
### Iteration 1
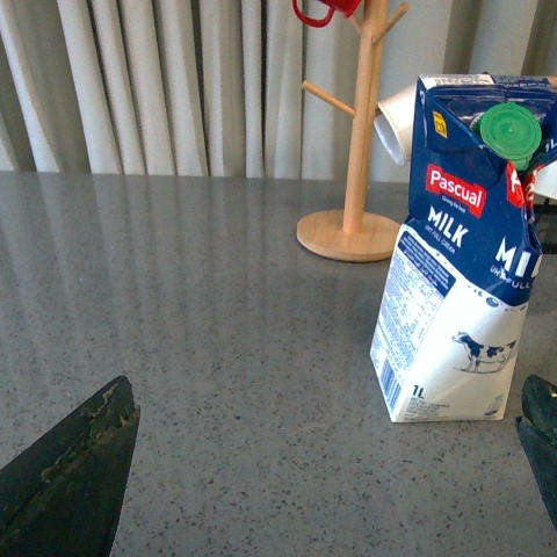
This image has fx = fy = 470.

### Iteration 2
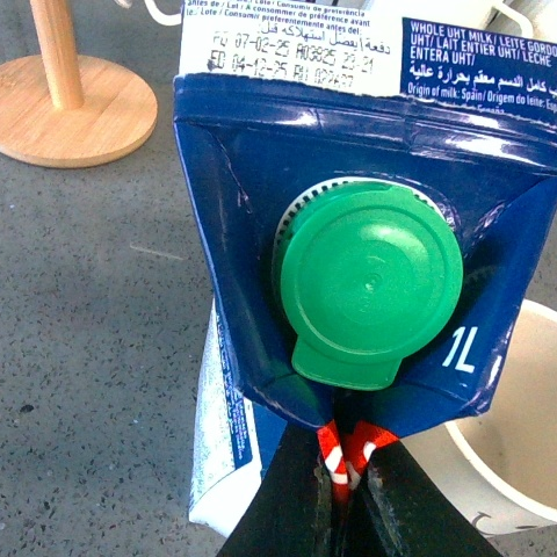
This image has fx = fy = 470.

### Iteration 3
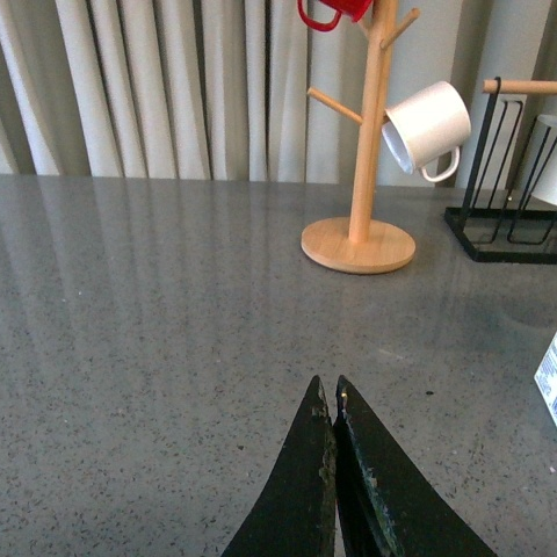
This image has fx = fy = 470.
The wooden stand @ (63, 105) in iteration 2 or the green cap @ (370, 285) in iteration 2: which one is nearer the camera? green cap
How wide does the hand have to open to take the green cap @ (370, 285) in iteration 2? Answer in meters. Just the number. 0.031
